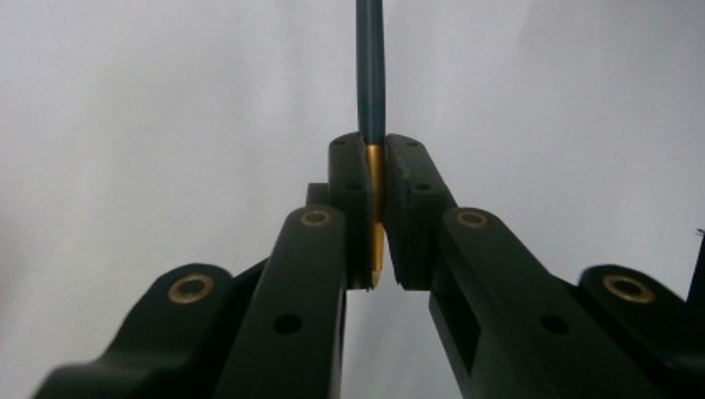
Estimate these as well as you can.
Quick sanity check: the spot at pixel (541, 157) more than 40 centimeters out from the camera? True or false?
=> false
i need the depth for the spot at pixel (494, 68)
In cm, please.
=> 17.6 centimeters
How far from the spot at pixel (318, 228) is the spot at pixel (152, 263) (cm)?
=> 11.5 centimeters
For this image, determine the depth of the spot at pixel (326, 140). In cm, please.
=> 16.7 centimeters
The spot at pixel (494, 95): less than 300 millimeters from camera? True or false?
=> true
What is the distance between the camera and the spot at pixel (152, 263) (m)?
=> 0.155 meters
